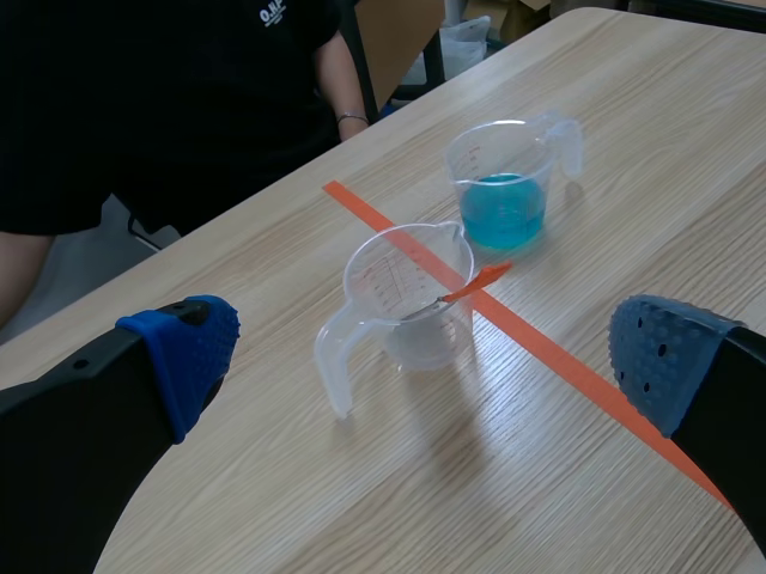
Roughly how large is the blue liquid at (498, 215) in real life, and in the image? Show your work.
True span ≈ 7.0 cm
Opposite edges: (463, 219), (543, 211)
Span in the image = √((543 - 463)² + (219 - 211)²) = 80 px
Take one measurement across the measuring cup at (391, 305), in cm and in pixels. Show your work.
True span ≈ 11.0 cm
Opposite edges: (361, 246), (425, 369)
Span in the image = √((425 - 361)² + (369 - 246)²) = 139 px
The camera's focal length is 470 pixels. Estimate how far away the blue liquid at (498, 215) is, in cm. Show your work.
Depth = focal length · true span / span in the image = 470 · 7.0 / 80 = 41.1 cm
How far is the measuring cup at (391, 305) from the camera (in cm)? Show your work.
Depth = focal length · true span / span in the image = 470 · 11.0 / 139 = 37.2 cm
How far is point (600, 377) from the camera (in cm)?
34.3
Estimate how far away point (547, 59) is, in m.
0.656
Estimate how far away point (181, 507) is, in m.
0.348
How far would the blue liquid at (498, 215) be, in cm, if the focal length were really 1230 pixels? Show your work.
Depth = focal length · true span / span in the image = 1230 · 7.0 / 80 = 107.6 cm
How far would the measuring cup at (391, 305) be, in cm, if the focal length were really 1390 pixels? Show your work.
Depth = focal length · true span / span in the image = 1390 · 11.0 / 139 = 110.0 cm
